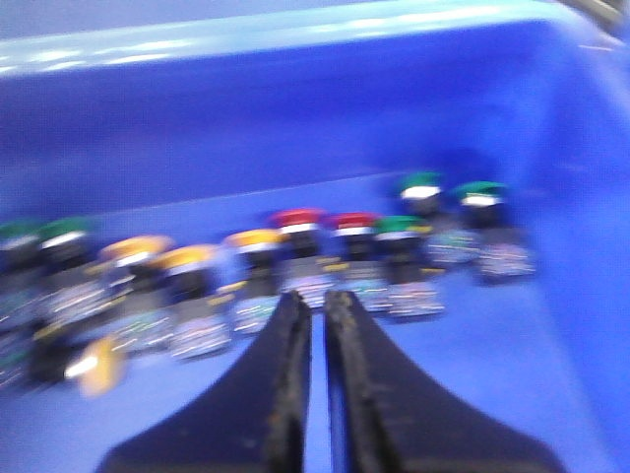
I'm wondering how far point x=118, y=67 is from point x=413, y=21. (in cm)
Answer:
16.9 cm.
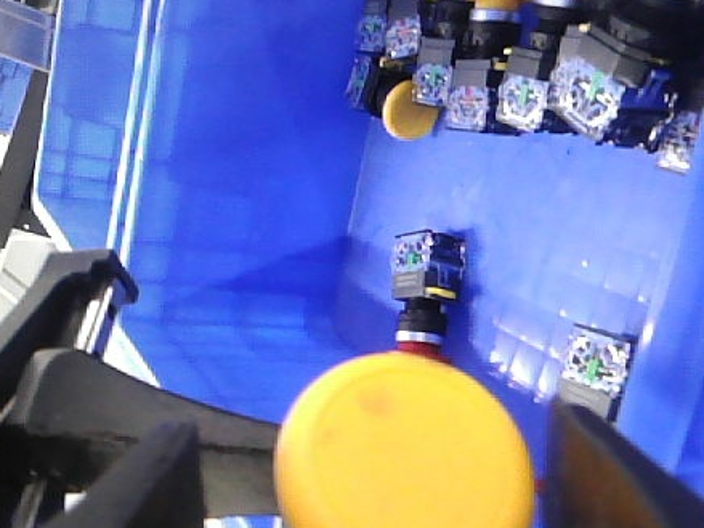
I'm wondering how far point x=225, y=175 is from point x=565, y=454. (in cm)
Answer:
45.0 cm.
